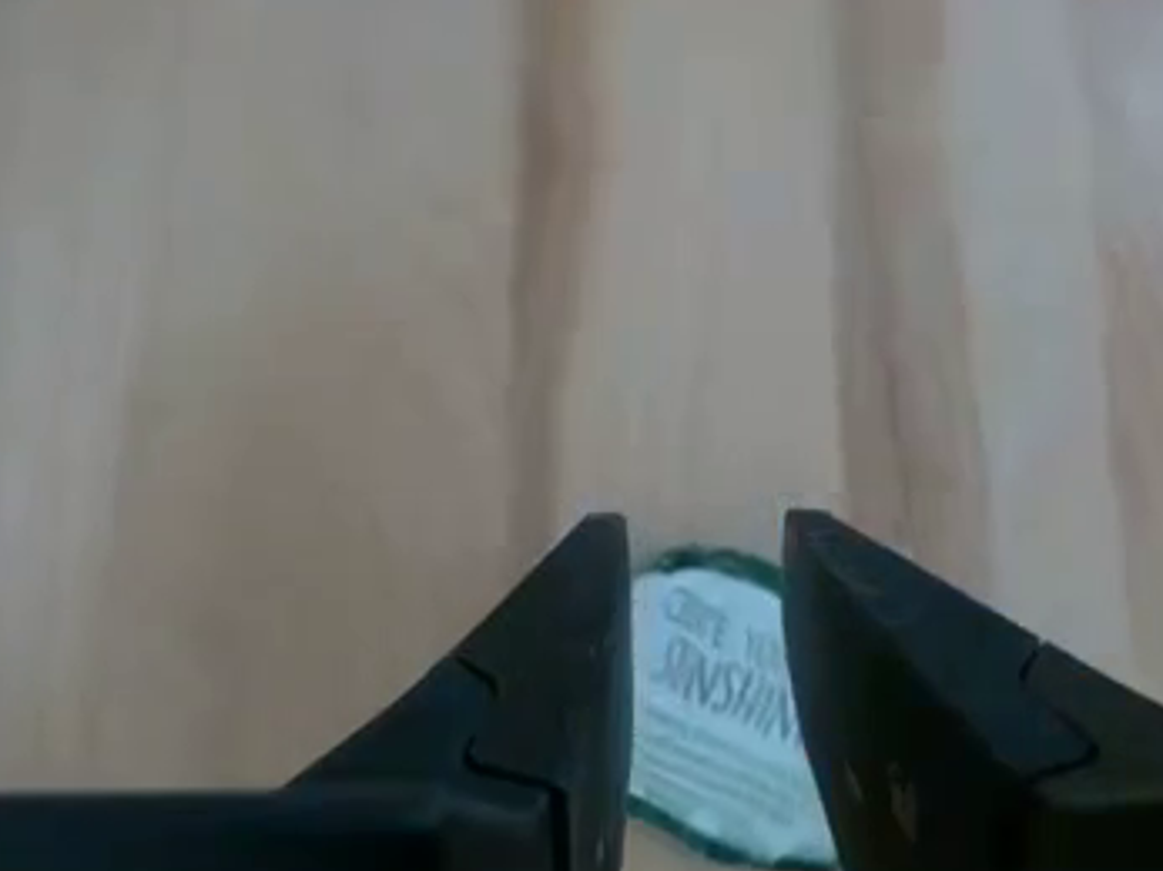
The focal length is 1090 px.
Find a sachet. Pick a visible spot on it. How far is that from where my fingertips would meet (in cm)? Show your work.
Where the fingertips would meet: at (698, 545), depth ≈ 11.0 cm
Sachet: at (715, 708), depth ≈ 12.9 cm
Forward = object depth - fingertip depth = 12.9 - 11.0 = 1.9 cm
Right of the fingertips ≈ 0.4 cm
Down from the fingertips ≈ 2.3 cm
Distance = √(forward² + right² + down²) = √(1.9² + 0.4² + 2.3²) = 3.0 cm
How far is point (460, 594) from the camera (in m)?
0.130
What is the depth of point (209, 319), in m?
0.129
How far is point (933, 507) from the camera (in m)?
0.149
